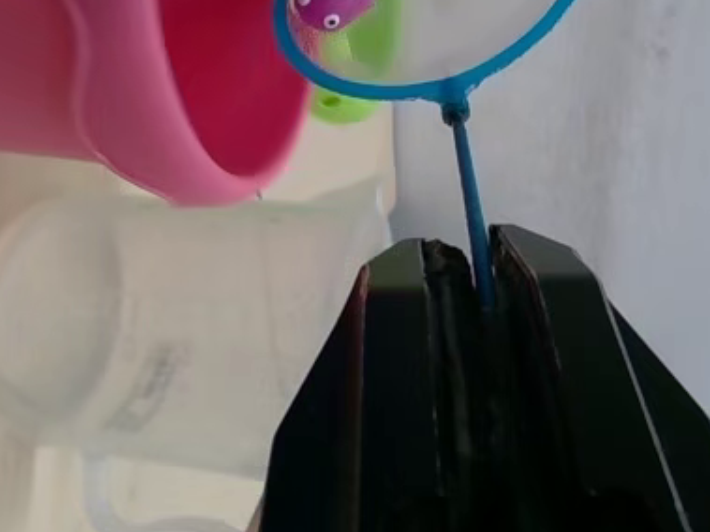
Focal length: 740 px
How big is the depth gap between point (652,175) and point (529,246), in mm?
676 mm.

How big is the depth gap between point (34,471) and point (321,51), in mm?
116 mm.

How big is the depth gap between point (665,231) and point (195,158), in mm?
626 mm.

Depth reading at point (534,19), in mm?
160 mm.

